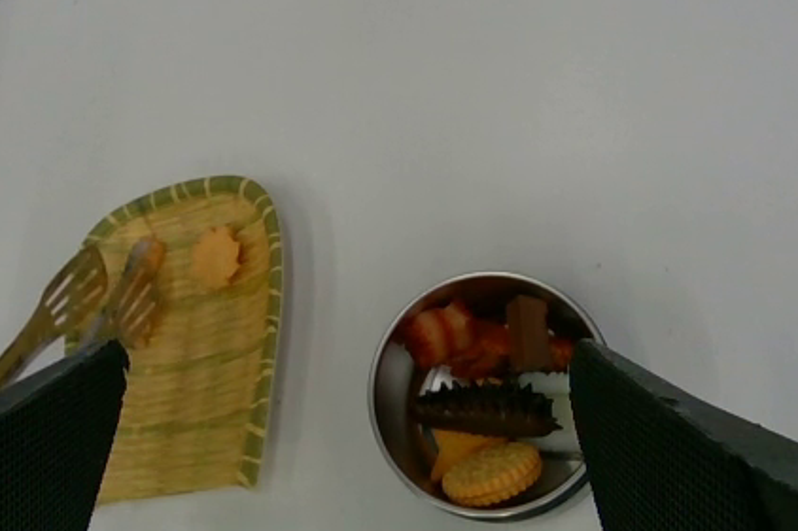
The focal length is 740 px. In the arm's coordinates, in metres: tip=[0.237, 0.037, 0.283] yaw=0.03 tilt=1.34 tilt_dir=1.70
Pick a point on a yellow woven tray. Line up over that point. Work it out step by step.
Yellow woven tray: at (197, 401)
Where the gripper would land: (541, 492)
Error right in the image: about -0.210 m
Error up in the image: about 0.066 m
Image right, in the arm's axes = (cos(yaw), sin(yaw)) = (cos(0.03), sin(0.03)) = (1.000, 0.030)
Image up, in the arm's axes = (-sin(yaw), cos(yaw)) = (-0.030, 1.000)
Move = error right * image right + error up * image up = -0.210 * (1.000, 0.030) + 0.066 * (-0.030, 1.000) = (-0.212, 0.060) m
Goal = tip + move = (0.237, 0.037) + (-0.212, 0.060) = (0.025, 0.097) m
Length of the move = sqrt((-0.212)^2 + 0.060^2) = 0.220 m
Lined up to begin with (within 0.02 m)? 0.220 >= 0.02, so no
